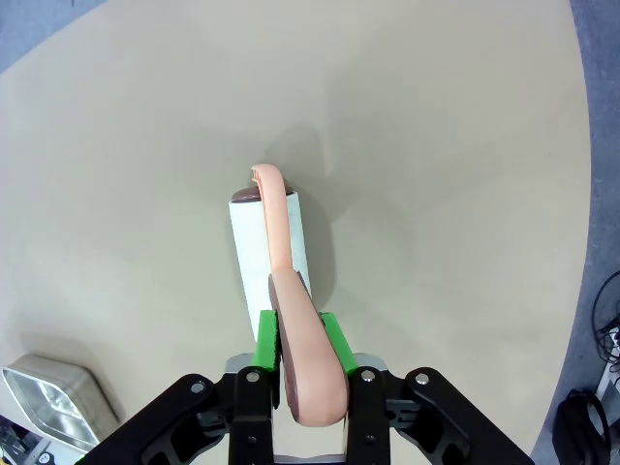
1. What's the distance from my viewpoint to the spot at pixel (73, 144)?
25.6 cm or so.
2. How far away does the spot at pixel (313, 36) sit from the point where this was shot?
Roughly 20.2 cm from the viewpoint.
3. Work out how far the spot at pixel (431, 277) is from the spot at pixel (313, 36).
That's roughly 18.5 cm.
